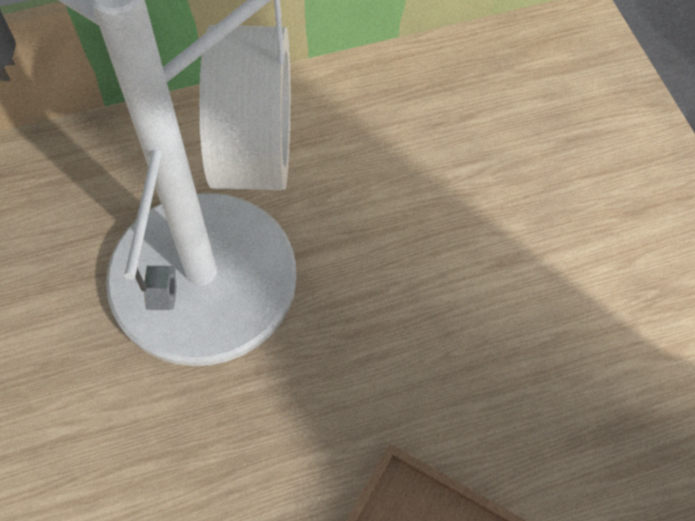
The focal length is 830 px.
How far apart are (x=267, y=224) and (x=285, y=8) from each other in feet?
0.63

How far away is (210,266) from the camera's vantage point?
2.106 feet

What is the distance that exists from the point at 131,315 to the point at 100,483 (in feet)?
0.42

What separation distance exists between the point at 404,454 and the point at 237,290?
0.18 metres

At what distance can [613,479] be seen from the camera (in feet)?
2.00

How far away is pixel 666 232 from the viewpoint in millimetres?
706

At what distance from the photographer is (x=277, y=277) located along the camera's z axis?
66.3 centimetres

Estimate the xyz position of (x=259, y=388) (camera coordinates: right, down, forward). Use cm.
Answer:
(-6.8, 9.9, 63.5)

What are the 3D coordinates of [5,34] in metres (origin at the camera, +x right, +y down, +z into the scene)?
(-0.202, -0.134, 0.491)

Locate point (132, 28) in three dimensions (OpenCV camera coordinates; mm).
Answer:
(-104, -112, 401)

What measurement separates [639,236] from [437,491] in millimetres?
282

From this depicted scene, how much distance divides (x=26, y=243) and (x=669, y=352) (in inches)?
20.85

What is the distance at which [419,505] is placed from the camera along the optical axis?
59.5 cm

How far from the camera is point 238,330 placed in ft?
2.10

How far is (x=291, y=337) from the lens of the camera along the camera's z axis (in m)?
0.66

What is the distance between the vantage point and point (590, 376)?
25.42 inches

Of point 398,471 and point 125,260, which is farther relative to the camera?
point 125,260

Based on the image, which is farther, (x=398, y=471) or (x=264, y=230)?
(x=264, y=230)

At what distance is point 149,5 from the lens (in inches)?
26.21
